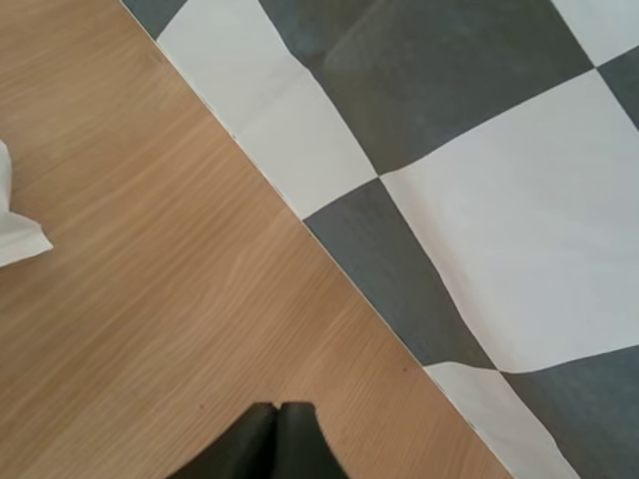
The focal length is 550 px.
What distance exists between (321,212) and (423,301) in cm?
9.9

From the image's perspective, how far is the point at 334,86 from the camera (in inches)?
12.88

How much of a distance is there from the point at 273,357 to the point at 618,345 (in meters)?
0.214

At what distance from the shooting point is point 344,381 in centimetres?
39.2

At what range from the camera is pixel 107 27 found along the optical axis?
0.362 metres

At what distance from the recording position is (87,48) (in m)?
0.349

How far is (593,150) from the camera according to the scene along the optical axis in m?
0.241

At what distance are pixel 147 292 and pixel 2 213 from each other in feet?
0.305

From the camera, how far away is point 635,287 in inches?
10.90

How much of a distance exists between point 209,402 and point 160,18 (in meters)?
0.250

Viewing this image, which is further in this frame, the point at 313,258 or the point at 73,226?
the point at 313,258

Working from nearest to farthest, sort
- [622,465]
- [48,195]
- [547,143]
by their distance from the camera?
[547,143] → [48,195] → [622,465]

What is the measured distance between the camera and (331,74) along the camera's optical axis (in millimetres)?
323

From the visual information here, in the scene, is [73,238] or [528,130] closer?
[528,130]

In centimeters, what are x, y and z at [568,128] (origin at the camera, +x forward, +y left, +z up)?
(24.1, -11.2, 5.0)

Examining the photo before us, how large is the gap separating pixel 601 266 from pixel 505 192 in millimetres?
65

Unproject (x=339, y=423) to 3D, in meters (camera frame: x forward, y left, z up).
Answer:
(0.378, -0.014, -0.131)

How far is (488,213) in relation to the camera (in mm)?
298

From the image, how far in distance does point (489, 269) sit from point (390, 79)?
0.126 metres

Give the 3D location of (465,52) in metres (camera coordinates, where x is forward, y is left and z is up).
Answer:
(0.247, -0.066, 0.084)

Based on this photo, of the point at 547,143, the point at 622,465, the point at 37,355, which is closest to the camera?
the point at 547,143

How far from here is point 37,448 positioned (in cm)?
26.3
